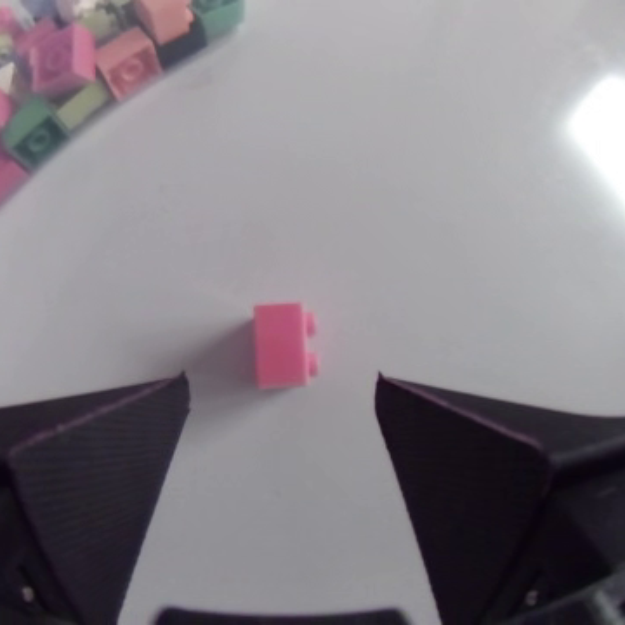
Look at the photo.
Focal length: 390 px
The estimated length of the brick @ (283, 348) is 32 millimetres.
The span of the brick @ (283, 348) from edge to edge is 21 millimetres.
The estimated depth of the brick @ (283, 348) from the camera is 145 millimetres.
